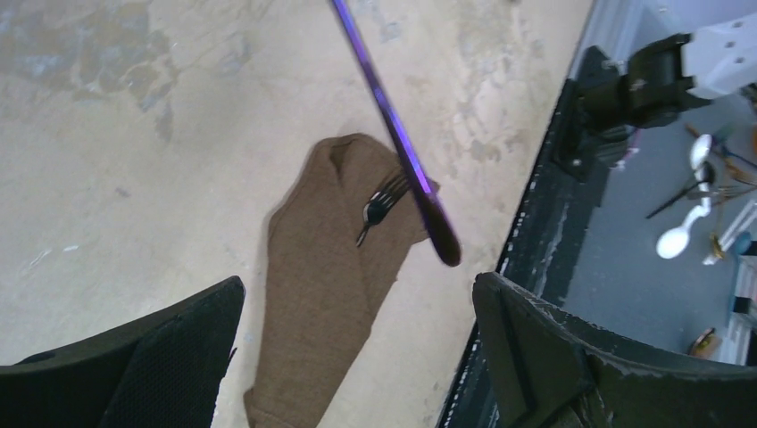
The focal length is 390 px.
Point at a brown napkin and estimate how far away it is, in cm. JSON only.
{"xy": [332, 278], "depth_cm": 33.4}
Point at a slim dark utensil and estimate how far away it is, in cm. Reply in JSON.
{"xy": [708, 167], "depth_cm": 65.4}
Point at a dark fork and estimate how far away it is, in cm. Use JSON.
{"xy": [395, 186], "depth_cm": 37.0}
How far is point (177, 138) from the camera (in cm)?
31.9
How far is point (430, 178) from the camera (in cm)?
42.8
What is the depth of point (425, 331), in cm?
41.3
